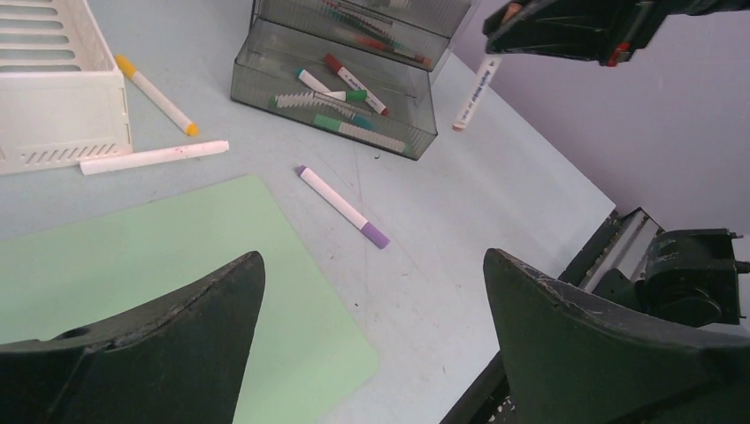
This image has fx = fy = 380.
Suppose the teal-capped marker seen at (326, 123) slid a tiny bit left within the picture. Would its on-screen distance from the white marker seen at (175, 154) grow?
(A) no (B) yes
Answer: (A)
In image terms, which way, right or left, should the gripper shift to go from the white marker seen at (175, 154) over to the purple marker seen at (308, 176)?
(A) left (B) right
Answer: (B)
